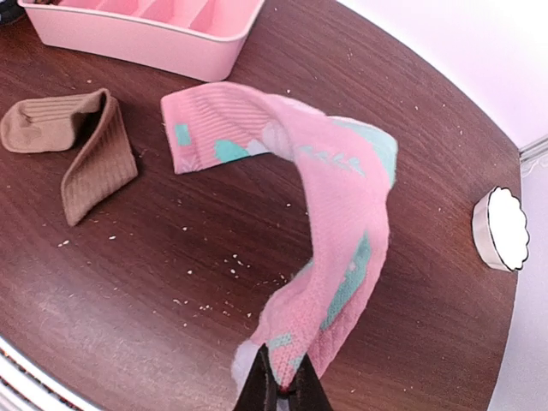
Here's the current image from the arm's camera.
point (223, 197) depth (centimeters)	28.9
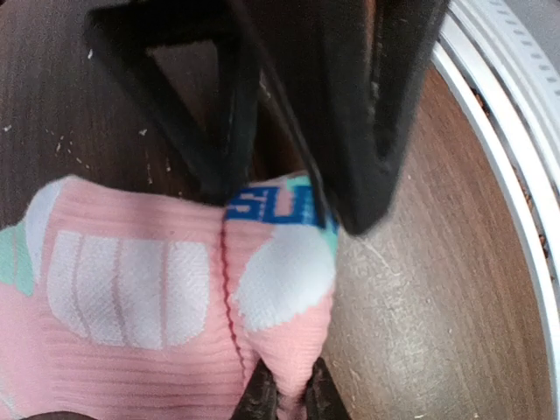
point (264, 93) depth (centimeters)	12.5
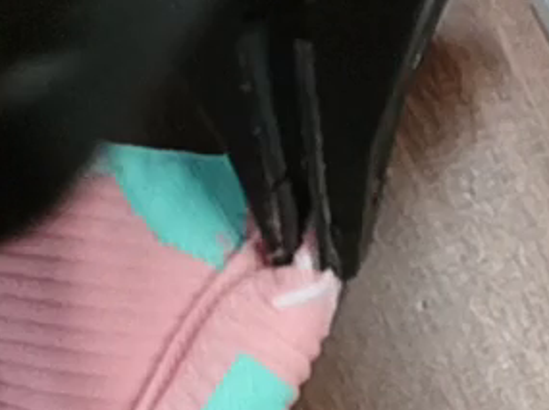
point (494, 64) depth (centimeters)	15.5
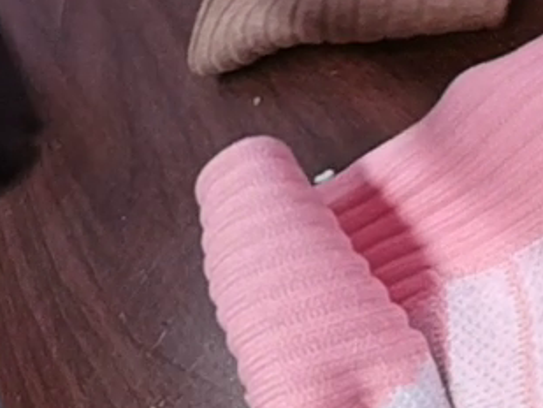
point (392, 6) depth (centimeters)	11.9
